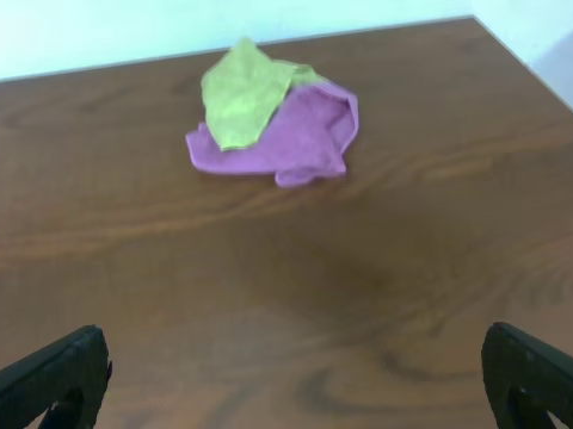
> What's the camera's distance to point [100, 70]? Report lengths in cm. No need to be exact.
61
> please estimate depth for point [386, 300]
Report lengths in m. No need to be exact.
0.38
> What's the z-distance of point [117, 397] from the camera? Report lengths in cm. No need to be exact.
33
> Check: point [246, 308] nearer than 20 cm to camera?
No.
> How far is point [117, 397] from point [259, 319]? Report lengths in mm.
139
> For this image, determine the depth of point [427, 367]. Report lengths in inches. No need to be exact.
14
